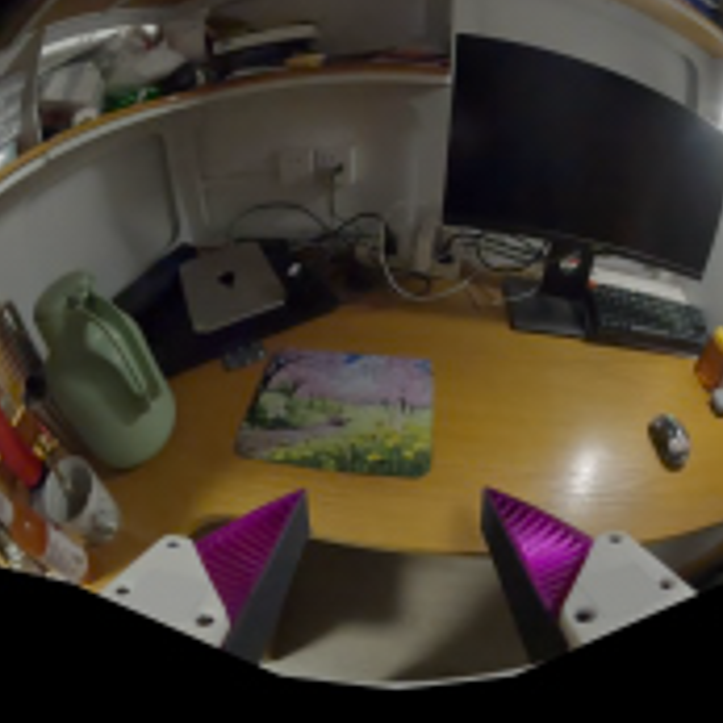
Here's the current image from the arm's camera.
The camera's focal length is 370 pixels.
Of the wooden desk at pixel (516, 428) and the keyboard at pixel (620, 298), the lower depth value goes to the wooden desk.
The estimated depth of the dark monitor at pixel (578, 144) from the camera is 41 cm.
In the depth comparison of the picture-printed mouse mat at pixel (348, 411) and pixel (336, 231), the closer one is the picture-printed mouse mat at pixel (348, 411).
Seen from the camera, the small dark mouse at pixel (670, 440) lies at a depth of 41 cm.
